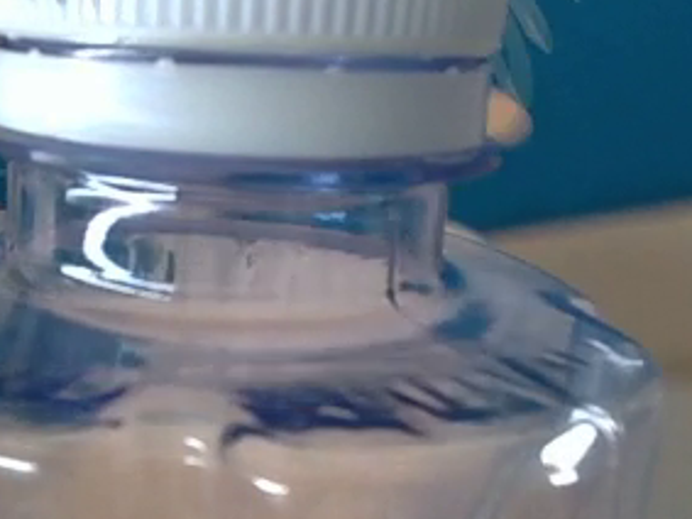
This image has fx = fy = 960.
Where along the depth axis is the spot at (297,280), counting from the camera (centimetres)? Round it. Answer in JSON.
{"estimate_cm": 9}
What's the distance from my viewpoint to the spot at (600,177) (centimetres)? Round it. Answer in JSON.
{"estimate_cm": 60}
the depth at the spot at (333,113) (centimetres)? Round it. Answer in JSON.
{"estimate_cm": 8}
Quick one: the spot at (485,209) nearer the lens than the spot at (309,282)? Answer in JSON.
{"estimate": false}
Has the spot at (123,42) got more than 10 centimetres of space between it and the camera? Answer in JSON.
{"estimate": false}
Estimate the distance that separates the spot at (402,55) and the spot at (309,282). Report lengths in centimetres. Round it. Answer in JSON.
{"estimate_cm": 2}
